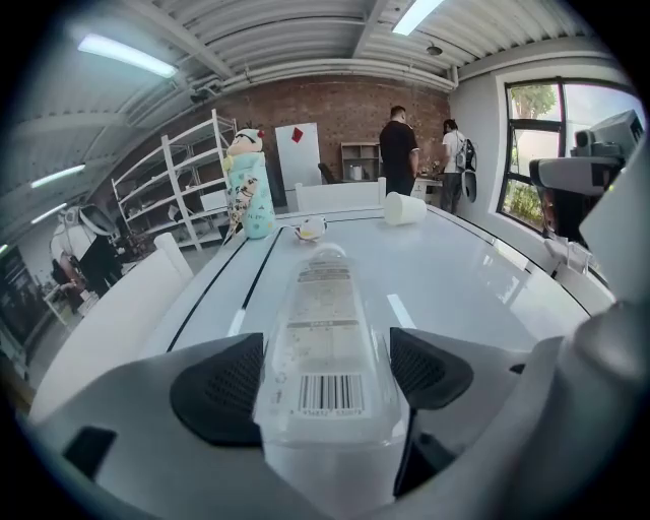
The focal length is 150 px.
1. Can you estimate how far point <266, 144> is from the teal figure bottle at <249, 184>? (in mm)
It's about 2677mm.
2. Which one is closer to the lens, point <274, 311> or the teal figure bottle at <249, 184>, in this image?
Point <274, 311> is the nearer one.
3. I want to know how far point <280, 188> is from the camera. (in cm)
Point <280, 188> sits about 250.2cm away.
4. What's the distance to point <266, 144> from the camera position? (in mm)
Depth: 2099mm.
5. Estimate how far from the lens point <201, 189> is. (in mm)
Close to 2250mm.
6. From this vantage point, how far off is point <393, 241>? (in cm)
I'd say 24.9cm.
